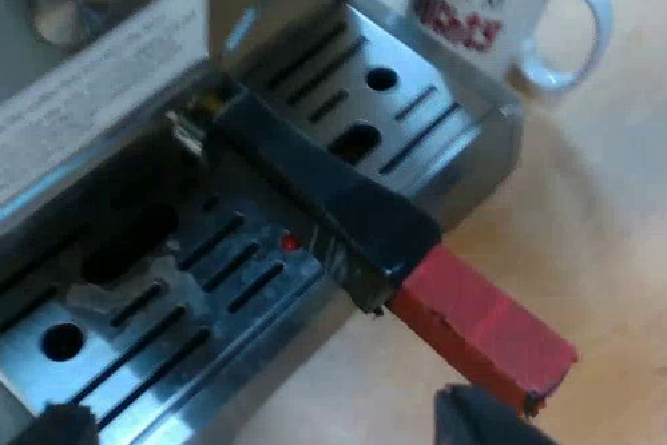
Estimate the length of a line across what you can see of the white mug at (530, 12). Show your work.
True size ≈ 11.2 cm
Opposite edges: (409, 12), (611, 12)
Apparent size = 611 - 409 = 202 px
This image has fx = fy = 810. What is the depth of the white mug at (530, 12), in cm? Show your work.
Distance = focal length × true size / apparent size = 810 × 11.2 / 202 = 44.9 cm
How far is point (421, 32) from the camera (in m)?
0.459
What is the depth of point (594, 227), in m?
0.470
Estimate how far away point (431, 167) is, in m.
0.410
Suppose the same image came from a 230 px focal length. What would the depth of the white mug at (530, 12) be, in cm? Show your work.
Distance = focal length × true size / apparent size = 230 × 11.2 / 202 = 12.8 cm
